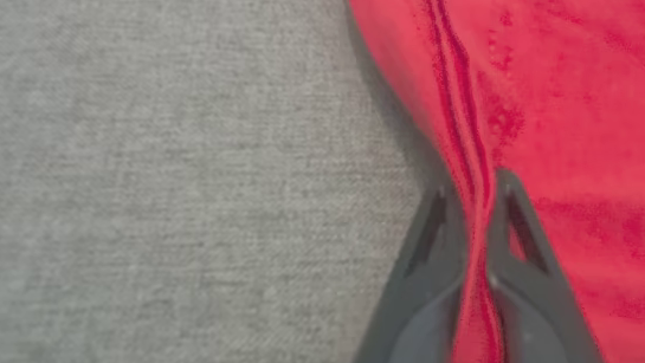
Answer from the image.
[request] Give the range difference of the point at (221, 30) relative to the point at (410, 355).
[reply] 74 mm
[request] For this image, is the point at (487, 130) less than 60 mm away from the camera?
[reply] no
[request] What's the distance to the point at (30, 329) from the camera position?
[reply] 108 mm
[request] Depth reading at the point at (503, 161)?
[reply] 112 mm
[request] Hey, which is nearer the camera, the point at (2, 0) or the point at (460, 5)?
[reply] the point at (460, 5)
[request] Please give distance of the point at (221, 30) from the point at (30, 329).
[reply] 72 mm
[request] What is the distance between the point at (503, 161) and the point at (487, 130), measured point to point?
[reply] 7 mm
